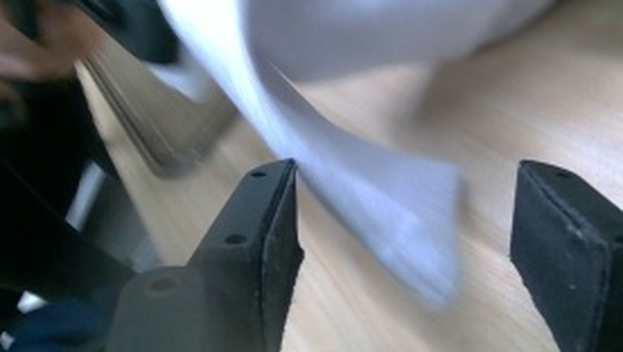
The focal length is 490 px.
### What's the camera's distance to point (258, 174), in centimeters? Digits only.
9.8

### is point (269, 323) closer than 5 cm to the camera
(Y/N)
N.

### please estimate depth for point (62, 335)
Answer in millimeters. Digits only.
337

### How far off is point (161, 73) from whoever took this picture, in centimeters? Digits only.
16.5

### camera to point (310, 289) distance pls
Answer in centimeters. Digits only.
18.3

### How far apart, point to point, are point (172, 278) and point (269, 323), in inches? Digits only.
0.7

